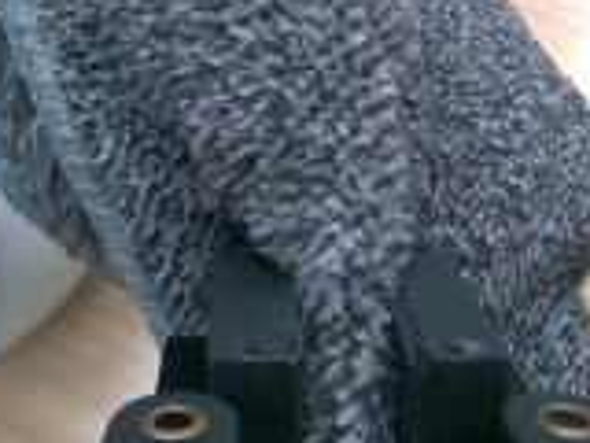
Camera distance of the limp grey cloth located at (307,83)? I'd say 9.4 cm.
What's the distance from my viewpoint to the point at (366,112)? It's 9.5 cm away.
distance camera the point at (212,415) Somewhere near 7.0 cm.
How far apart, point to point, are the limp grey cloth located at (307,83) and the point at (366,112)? Roughly 0.8 cm in a straight line.
